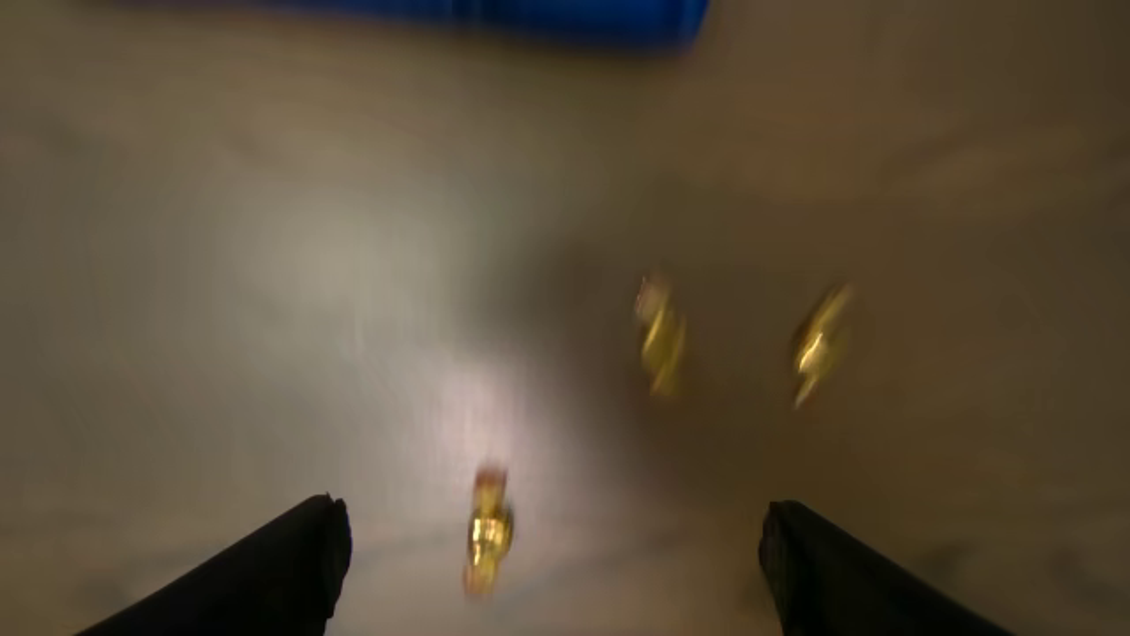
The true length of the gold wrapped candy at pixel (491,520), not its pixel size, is 6.4 cm.
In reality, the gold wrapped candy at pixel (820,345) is 2.4 cm wide.
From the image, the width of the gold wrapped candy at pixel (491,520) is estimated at 2.2 cm.
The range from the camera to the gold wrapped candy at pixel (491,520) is 28.8 cm.
